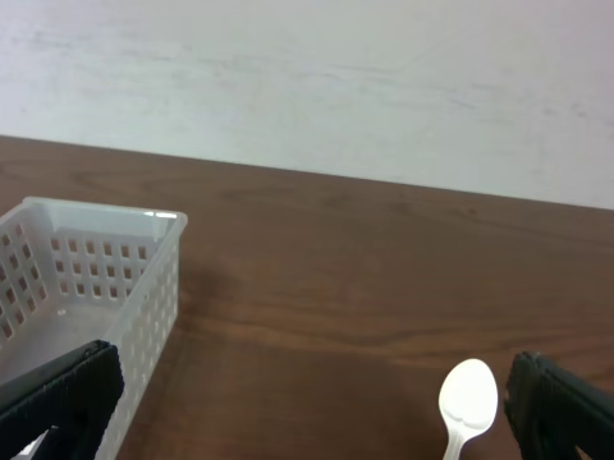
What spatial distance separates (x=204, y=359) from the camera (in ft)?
1.012

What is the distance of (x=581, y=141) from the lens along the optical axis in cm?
55.5

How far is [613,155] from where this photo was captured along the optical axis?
0.562 metres

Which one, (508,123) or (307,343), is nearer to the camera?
(307,343)

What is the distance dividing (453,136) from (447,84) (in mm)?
70

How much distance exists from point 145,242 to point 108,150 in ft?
1.238

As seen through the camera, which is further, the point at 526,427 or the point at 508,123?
the point at 508,123

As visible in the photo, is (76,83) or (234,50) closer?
(234,50)

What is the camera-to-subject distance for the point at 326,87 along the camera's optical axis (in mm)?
543

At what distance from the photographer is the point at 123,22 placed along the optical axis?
1.705ft

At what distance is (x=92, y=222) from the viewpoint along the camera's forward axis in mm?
304

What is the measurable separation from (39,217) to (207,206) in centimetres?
21.3

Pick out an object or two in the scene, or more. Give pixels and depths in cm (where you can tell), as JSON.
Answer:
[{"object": "spoon", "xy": [466, 403], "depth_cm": 27.9}, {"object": "clear basket", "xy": [58, 276]}]

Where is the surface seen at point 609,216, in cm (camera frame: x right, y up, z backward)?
(43.8, 1.9, -59.0)

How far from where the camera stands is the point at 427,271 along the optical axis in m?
0.431

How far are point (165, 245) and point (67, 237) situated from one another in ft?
0.312

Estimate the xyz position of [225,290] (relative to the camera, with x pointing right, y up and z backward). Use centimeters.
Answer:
(-7.3, -5.5, -37.6)

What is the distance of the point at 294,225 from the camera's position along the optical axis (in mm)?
485
